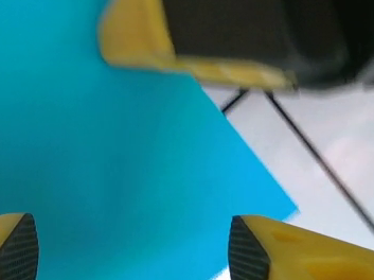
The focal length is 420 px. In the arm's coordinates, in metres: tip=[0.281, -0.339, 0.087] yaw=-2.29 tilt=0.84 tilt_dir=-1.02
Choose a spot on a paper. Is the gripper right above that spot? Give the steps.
Paper: at (35, 90)
Spot straight below the gripper: (76, 230)
Offset right in the picture: about -0.018 m
Offset up in the picture: about 0.049 m
Picture right, in the arm's axes = (cos(yaw), sin(yaw)) = (cos(-2.29), sin(-2.29)) = (-0.659, -0.752)
Picture up, in the arm's axes = (-sin(yaw), cos(yaw)) = (0.752, -0.659)
Move = offset right * picture right + offset up * picture up = -0.018 * (-0.659, -0.752) + 0.049 * (0.752, -0.659) = (0.049, -0.019) m
Goal = tip + move = (0.281, -0.339) + (0.049, -0.019) = (0.330, -0.358) m
Length of the move = sqrt(0.049^2 + (-0.019)^2) = 0.053 m
Lined up (within 0.02 m)? 0.053 >= 0.02, so no
